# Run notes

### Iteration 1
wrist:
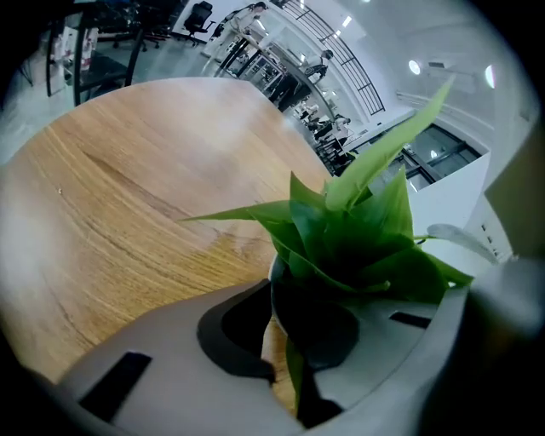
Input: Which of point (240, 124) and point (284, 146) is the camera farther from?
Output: Point (284, 146).
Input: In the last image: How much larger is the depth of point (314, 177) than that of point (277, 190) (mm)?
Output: 238 millimetres.
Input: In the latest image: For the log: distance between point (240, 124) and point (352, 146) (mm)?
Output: 6073 millimetres.

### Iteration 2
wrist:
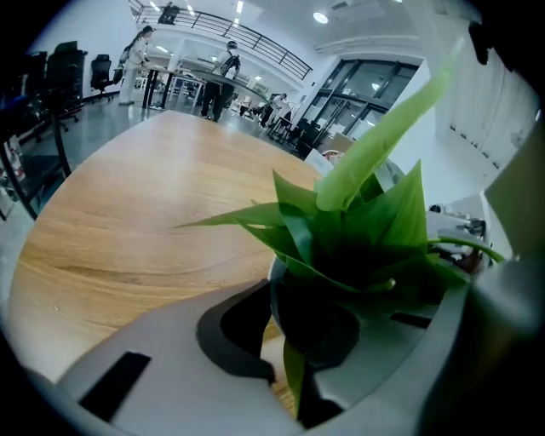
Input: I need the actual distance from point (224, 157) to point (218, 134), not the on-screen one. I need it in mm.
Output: 230 millimetres.
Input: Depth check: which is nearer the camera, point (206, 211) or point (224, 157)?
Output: Point (206, 211).
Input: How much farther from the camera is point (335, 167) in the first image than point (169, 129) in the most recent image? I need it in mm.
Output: 4135 millimetres.
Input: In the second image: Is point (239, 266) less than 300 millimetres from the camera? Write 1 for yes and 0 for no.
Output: 1
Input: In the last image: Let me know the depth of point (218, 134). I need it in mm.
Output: 458 millimetres.
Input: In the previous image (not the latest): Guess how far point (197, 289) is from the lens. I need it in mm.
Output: 105 millimetres.
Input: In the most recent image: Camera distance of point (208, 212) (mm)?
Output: 184 millimetres.
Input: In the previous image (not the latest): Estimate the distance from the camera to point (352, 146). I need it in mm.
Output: 4473 millimetres.
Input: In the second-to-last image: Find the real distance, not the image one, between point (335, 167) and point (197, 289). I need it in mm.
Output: 5357 millimetres.
